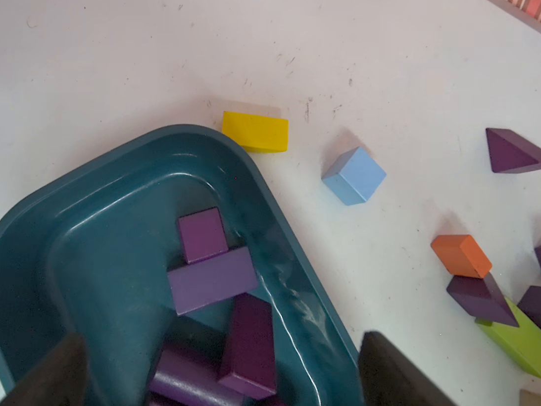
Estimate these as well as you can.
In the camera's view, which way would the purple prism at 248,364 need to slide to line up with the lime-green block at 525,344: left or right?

right

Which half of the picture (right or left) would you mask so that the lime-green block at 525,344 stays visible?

left

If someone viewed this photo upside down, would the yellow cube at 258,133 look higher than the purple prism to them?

no

